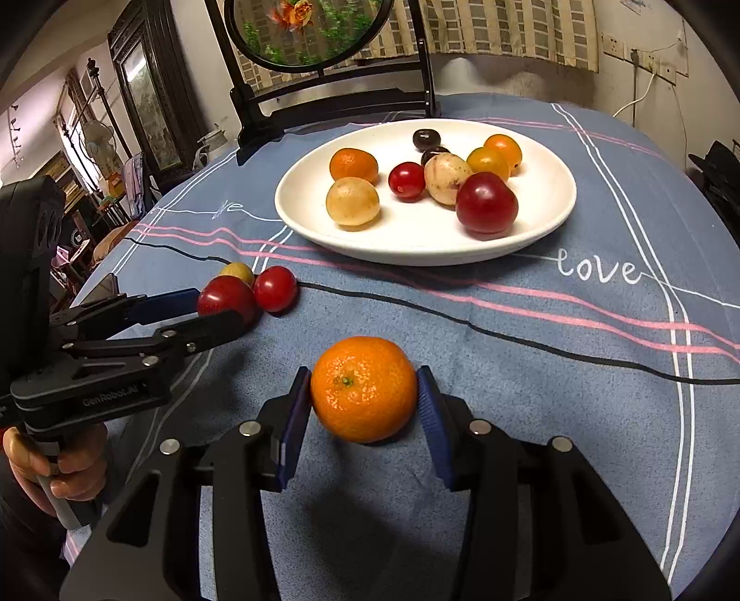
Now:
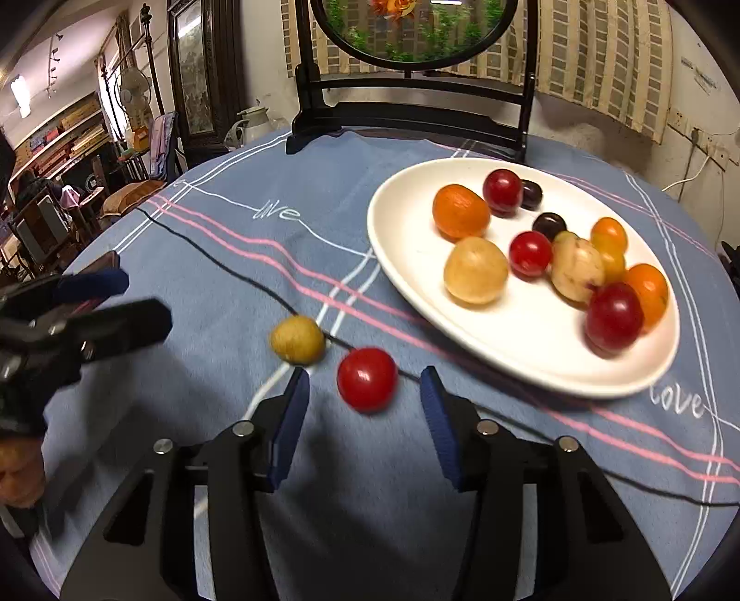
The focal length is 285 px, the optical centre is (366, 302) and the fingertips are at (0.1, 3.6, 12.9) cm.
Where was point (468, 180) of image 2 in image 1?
[370, 143]
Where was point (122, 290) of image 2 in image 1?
[122, 295]
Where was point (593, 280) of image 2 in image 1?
[455, 180]
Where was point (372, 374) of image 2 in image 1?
[273, 282]
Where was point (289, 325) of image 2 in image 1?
[225, 271]
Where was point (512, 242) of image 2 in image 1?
[389, 175]
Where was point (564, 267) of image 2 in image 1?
[430, 179]
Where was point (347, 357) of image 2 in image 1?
[260, 277]
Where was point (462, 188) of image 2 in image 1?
[348, 149]
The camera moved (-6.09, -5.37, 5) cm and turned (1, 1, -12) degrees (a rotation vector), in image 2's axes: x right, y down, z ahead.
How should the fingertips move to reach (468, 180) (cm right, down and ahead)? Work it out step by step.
Match in image 1: (370, 143)
Lens distortion: too large to triangulate
Depth by eye ≈ 24.7 cm
Right of the camera ≈ 9.9 cm
Down from the camera ≈ -11.9 cm
From the fingertips = (right, down, depth) − fingertips = (9.9, -11.9, 24.7) − (0.1, 3.6, 12.9) = (9.8, -15.5, 11.8) cm
Between the fingers? no
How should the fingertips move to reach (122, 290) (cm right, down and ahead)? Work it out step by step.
Match in image 1: (122, 295)
Lens distortion: too large to triangulate
Depth by eye ≈ 13.9 cm
Right of the camera ≈ -16.5 cm
Down from the camera ≈ -0.8 cm
From the fingertips = (right, down, depth) − fingertips = (-16.5, -0.8, 13.9) − (0.1, 3.6, 12.9) = (-16.6, -4.4, 1.0) cm
Between the fingers? no
